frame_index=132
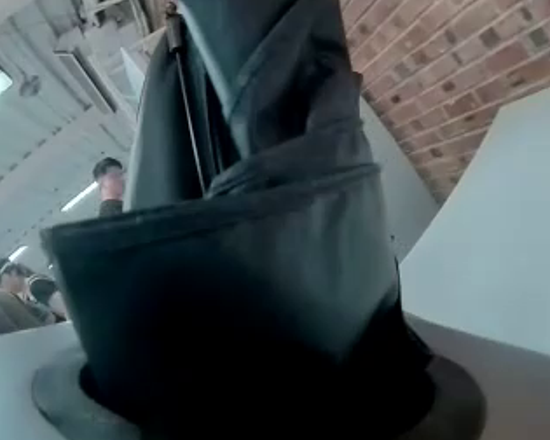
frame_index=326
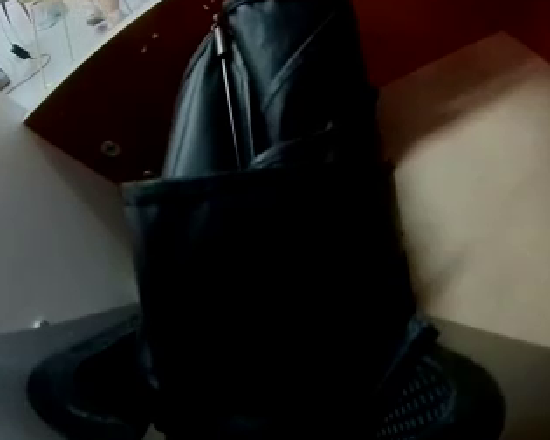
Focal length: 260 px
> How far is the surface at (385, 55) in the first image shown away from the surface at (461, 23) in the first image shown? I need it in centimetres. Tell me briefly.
Close to 26.0 centimetres.
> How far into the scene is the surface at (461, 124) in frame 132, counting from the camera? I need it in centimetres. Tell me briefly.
Roughly 67.3 centimetres.
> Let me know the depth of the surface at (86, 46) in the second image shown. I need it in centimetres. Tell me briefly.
That's 102.0 centimetres.
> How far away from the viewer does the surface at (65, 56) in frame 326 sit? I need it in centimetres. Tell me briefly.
101.0 centimetres, roughly.
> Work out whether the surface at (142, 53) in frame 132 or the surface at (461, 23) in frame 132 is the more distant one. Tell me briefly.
The surface at (142, 53) in frame 132 sits farther back.
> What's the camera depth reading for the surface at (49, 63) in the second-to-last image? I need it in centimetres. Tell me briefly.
Depth: 154.6 centimetres.
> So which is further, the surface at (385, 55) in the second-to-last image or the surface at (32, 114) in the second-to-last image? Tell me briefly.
the surface at (32, 114) in the second-to-last image
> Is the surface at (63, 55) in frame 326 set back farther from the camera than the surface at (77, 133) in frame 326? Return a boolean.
true
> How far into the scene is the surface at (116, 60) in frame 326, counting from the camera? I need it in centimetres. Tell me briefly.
It's roughly 8.4 centimetres from the lens.
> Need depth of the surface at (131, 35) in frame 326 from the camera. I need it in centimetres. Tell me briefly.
About 8.8 centimetres from the camera.
